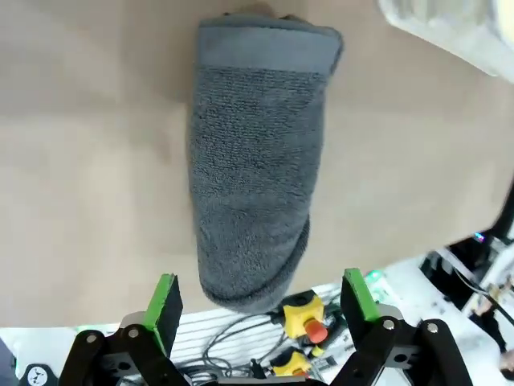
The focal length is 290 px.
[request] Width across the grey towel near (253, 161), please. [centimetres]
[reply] 8.2
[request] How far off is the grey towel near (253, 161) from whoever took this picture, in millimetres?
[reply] 159
